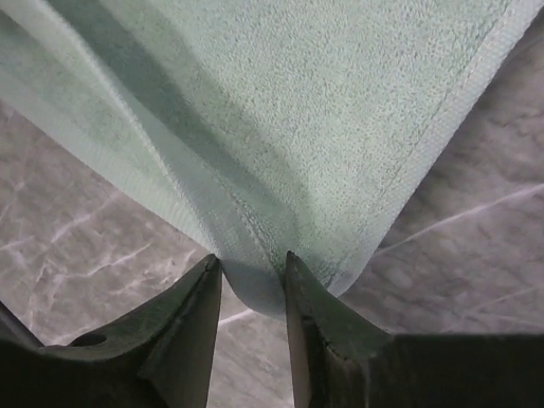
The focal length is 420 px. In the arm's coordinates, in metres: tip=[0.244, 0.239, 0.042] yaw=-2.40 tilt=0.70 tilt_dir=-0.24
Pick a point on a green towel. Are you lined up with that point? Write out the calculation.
Green towel: pixel (271, 103)
Spot straight below the gripper: (272, 246)
Gap right in the picture ≈ -0.005 m
Gap up in the picture ≈ 0.054 m
Picture right, in the arm's axes = (cos(yaw), sin(yaw)) = (cos(-2.40), sin(-2.40)) = (-0.737, -0.675)
Picture up, in the arm's axes = (-sin(yaw), cos(yaw)) = (0.675, -0.737)
Move = gap right · picture right + gap up · picture up = -0.005 · (-0.737, -0.675) + 0.054 · (0.675, -0.737) = (0.040, -0.036) m
New position = tip + move = (0.244, 0.239) + (0.040, -0.036) = (0.284, 0.203) m
Distance to move = √(0.040² + (-0.036)²) = 0.054 m
Lined up (within 0.02 m)? 0.054 ≥ 0.02, so no
